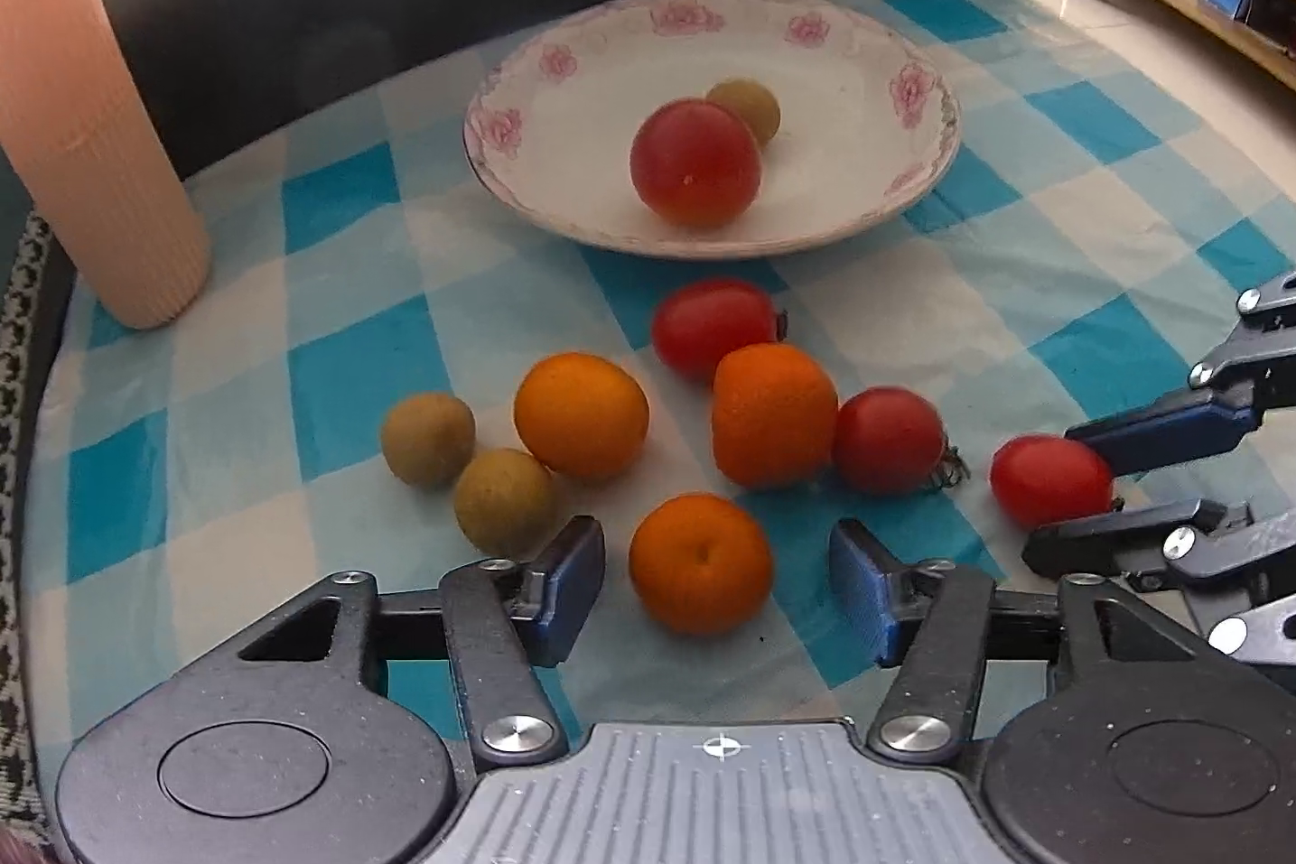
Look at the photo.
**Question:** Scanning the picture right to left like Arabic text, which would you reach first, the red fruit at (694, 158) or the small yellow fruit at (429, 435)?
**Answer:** The red fruit

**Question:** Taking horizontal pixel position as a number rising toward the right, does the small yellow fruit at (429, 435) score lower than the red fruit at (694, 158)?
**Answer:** Yes

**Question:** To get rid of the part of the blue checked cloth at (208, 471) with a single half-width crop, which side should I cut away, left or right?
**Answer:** Left

